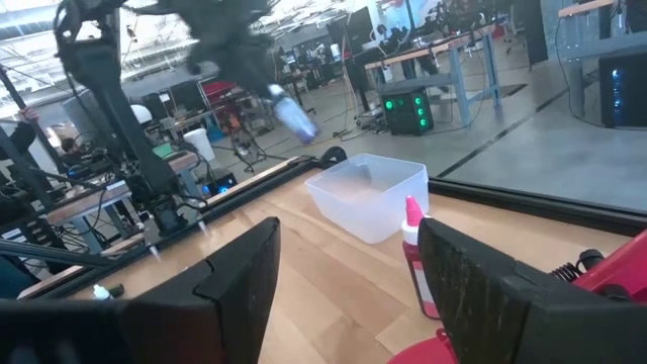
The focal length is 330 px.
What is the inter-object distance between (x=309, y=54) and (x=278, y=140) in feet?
4.152

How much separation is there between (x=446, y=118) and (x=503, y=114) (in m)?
0.574

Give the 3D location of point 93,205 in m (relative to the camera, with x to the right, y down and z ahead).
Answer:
(-1.181, 0.133, 1.673)

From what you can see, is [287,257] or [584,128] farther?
[584,128]

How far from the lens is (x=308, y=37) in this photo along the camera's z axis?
176.13 inches

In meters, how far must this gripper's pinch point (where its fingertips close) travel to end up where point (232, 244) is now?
0.043

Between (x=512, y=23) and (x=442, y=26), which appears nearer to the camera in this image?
(x=442, y=26)

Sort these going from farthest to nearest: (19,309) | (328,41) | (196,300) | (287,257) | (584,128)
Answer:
(328,41)
(584,128)
(287,257)
(196,300)
(19,309)

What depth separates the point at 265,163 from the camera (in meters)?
3.896

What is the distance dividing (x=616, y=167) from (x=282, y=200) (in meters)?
2.179

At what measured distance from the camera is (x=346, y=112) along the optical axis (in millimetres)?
4671

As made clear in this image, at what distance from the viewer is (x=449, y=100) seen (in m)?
3.696

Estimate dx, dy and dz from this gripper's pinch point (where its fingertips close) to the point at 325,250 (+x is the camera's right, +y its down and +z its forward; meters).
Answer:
(-0.007, 0.083, 0.365)

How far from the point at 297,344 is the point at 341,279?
0.097m

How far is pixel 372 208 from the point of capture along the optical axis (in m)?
0.432

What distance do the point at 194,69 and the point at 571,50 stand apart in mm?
3339

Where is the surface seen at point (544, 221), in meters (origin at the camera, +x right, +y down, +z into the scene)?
(0.252, 0.048, 0.370)

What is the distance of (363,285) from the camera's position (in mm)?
377

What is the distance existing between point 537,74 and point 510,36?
0.552 m

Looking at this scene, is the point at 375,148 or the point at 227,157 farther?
the point at 227,157

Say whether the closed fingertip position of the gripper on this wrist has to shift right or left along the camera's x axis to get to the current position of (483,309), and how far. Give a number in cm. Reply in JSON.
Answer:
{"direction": "right", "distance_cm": 2.5}

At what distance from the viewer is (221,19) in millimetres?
450

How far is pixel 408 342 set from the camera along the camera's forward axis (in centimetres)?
28.7

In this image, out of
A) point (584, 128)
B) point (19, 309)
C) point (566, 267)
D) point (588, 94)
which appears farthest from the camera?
point (588, 94)

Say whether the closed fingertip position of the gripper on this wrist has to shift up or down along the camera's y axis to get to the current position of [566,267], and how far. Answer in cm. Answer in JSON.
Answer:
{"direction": "down", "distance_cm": 1.9}

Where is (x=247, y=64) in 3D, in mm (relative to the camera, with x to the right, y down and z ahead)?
(-104, -159, 449)

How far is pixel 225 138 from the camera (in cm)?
448.9
